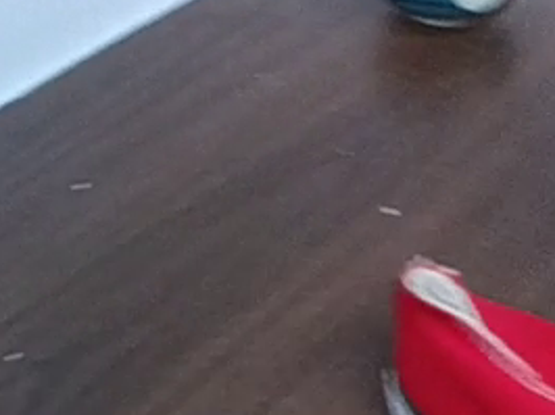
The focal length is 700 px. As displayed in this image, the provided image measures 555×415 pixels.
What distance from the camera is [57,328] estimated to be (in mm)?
323

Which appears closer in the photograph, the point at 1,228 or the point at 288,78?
the point at 1,228

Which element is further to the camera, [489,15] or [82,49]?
[82,49]

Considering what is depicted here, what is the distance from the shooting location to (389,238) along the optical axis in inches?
13.36

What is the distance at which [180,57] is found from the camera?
0.495 meters

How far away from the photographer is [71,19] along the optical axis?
1.718ft

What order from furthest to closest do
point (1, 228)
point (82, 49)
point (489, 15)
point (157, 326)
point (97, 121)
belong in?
point (82, 49) → point (489, 15) → point (97, 121) → point (1, 228) → point (157, 326)

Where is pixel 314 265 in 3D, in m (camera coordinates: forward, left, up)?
(0.332, -0.017, -0.027)

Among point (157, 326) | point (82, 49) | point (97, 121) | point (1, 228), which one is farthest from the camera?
point (82, 49)

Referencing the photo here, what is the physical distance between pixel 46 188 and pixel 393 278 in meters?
0.213

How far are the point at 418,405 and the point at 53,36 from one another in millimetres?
411

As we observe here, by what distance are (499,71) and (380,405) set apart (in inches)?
9.84

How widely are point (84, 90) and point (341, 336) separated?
281 millimetres

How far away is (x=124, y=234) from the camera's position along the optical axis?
36.6 centimetres

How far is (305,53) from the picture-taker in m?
0.473

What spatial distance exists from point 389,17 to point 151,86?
0.587 feet

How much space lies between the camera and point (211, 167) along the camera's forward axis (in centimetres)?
39.6

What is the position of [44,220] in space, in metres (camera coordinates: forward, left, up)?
(0.384, 0.132, -0.006)

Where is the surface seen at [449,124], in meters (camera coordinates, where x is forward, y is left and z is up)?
(0.399, -0.100, 0.049)

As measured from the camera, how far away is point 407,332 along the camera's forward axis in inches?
9.38

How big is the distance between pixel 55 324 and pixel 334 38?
0.279 metres

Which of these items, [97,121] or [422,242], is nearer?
[422,242]

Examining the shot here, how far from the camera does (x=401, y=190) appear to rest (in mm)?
362
